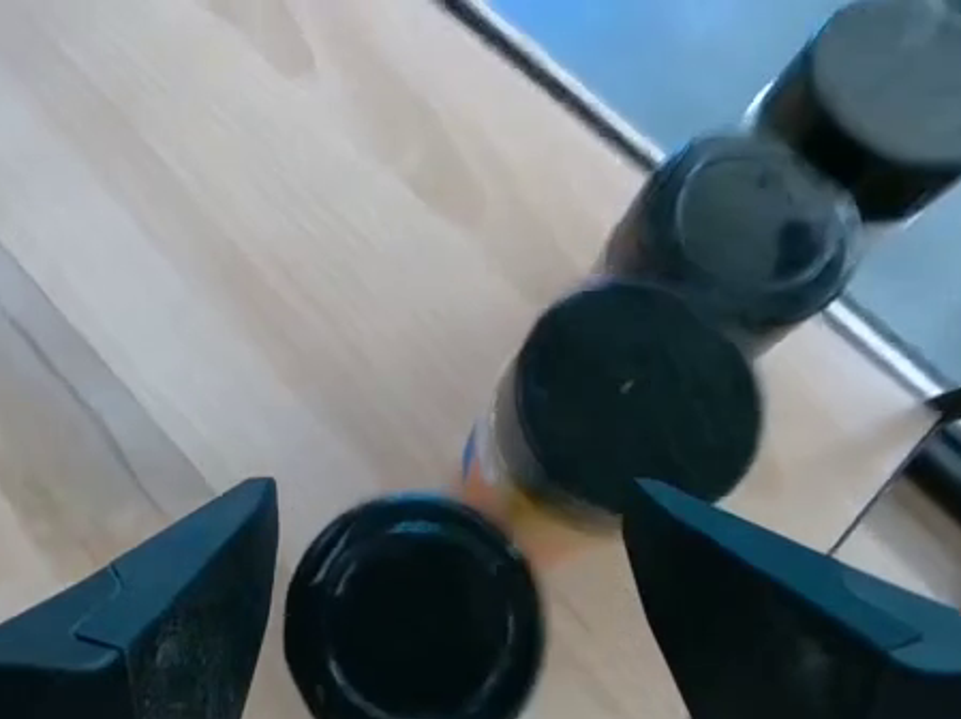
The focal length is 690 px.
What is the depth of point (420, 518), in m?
0.117
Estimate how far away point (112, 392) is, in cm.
28.0
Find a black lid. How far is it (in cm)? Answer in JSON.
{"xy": [412, 598], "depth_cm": 11.3}
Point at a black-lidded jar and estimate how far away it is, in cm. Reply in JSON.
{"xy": [741, 227], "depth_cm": 13.7}
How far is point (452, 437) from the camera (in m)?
0.232
